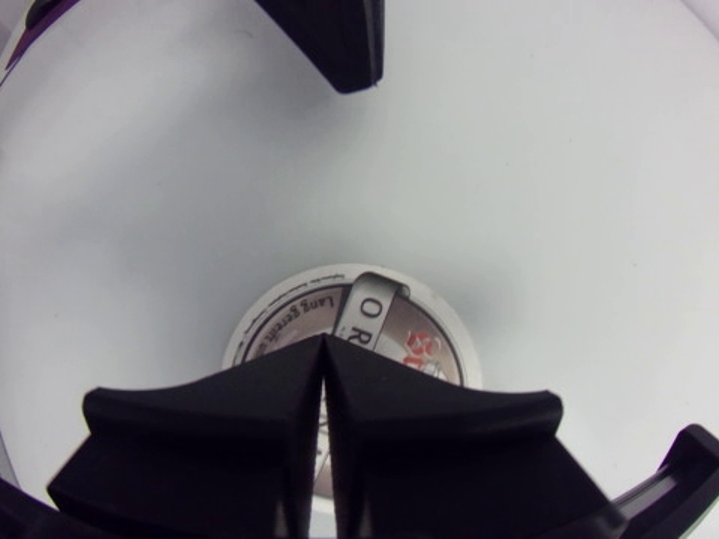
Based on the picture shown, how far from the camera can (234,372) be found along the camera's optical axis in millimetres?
82

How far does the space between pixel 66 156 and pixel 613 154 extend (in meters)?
0.342

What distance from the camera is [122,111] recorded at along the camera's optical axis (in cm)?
16.5

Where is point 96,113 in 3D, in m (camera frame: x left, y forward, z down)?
(0.184, 0.169, -0.110)

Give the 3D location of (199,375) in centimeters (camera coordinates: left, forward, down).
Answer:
(6.6, 12.8, 4.6)

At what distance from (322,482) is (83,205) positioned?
198 millimetres

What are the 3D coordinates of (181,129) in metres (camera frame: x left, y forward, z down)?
(0.095, 0.155, -0.076)

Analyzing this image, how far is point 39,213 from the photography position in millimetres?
156

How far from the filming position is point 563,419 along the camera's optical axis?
0.113 metres

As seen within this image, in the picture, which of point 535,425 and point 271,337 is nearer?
point 535,425

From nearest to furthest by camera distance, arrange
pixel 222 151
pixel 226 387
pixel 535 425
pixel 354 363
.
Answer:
1. pixel 535 425
2. pixel 226 387
3. pixel 354 363
4. pixel 222 151

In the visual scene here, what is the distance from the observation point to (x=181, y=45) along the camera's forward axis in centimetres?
17.4

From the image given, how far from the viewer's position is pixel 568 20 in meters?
0.158

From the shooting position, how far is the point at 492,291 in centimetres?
12.7

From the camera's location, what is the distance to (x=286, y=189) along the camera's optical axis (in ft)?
0.466

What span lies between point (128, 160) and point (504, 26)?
0.790 feet

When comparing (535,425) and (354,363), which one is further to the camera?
(354,363)

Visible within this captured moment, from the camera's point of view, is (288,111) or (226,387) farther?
(288,111)

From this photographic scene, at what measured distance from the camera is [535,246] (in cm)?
12.9

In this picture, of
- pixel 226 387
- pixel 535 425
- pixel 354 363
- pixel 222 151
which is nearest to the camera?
pixel 535 425

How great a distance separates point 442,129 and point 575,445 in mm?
153

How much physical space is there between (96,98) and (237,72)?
0.128 metres

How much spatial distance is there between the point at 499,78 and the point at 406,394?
0.529ft
